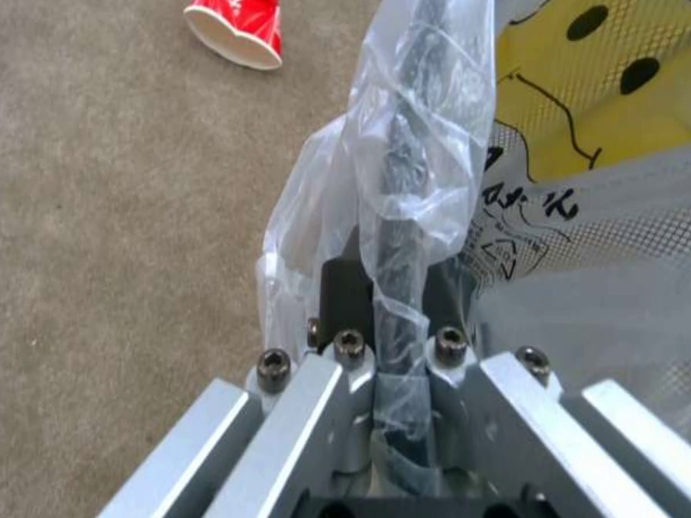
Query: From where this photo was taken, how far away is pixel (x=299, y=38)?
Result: 65.0cm
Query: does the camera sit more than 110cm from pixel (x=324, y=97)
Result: no
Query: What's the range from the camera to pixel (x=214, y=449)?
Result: 7.2cm
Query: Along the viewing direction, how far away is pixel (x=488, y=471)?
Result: 8.9cm
